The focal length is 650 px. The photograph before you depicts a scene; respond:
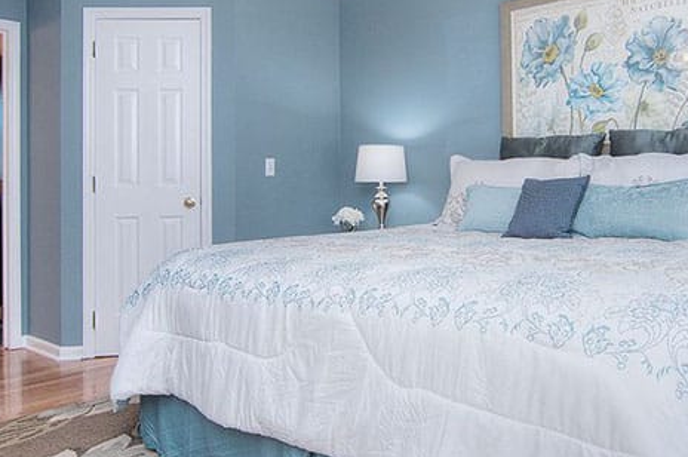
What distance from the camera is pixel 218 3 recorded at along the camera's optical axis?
14.0 feet

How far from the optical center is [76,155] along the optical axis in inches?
169

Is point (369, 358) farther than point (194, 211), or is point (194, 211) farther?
point (194, 211)

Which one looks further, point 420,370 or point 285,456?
point 285,456

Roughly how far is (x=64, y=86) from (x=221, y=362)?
9.35 ft

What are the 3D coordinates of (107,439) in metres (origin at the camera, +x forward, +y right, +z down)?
(2.88, -0.95, 0.85)

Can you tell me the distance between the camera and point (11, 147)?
15.3 ft

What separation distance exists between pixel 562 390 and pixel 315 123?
3.78m

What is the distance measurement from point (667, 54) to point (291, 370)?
2497mm

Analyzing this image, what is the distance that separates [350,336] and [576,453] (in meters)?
0.67

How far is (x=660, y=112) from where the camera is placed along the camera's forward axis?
10.3 ft

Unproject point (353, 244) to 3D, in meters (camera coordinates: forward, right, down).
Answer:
(2.60, 0.05, 0.06)

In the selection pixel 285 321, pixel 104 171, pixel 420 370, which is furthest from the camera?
pixel 104 171

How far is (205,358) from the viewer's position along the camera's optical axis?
7.28ft

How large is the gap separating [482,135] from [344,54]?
4.84 feet

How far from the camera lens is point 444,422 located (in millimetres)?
1508

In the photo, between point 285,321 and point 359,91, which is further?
point 359,91

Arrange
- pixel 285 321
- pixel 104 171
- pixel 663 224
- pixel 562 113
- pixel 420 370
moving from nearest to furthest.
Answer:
pixel 420 370, pixel 285 321, pixel 663 224, pixel 562 113, pixel 104 171

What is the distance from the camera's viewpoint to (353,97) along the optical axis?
194 inches

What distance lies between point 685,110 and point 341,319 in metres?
2.28

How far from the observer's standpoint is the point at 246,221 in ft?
14.6

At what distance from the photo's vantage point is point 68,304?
14.3ft

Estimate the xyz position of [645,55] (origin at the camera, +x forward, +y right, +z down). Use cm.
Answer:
(317, 157, -90)
